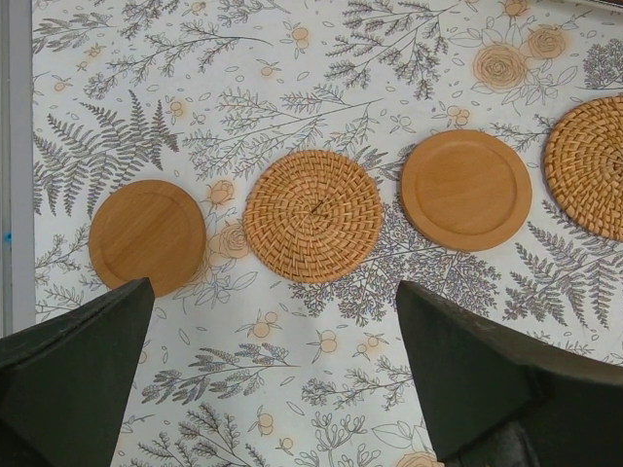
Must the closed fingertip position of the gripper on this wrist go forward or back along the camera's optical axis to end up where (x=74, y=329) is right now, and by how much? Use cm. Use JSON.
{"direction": "back", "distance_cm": 5.6}

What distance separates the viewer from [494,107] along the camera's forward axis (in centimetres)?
32.5

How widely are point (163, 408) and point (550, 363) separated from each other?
10.51 inches

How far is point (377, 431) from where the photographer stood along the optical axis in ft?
0.904

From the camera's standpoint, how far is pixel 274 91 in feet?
1.086

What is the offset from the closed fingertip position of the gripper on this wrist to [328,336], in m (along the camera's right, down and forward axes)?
(0.025, 0.050, 0.141)

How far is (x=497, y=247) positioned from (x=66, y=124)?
347 mm

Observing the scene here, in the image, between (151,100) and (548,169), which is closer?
(548,169)

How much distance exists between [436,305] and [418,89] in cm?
25.2

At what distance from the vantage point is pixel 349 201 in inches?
12.03

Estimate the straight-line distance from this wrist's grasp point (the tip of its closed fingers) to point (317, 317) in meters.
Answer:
0.150

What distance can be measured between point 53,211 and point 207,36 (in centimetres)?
19.0

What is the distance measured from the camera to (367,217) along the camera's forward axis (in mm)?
303

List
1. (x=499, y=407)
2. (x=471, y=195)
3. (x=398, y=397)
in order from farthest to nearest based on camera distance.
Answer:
(x=471, y=195)
(x=398, y=397)
(x=499, y=407)

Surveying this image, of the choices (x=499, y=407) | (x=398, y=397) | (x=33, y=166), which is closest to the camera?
(x=499, y=407)

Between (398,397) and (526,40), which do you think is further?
(526,40)

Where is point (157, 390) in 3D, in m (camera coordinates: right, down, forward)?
(-0.108, 0.110, 0.283)

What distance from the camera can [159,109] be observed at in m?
0.330

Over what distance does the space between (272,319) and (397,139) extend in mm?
162

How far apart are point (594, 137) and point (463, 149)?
0.091m

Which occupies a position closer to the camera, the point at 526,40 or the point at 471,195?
the point at 471,195

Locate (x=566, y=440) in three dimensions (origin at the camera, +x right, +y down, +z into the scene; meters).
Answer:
(0.038, 0.031, 0.065)

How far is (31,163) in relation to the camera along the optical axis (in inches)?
12.84

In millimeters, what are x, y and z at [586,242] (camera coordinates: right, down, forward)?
(188, 7, 301)

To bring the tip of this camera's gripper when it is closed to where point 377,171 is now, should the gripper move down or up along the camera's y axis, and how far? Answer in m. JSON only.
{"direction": "up", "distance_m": 0.066}

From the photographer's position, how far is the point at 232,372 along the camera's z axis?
0.285m

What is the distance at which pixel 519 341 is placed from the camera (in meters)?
0.093
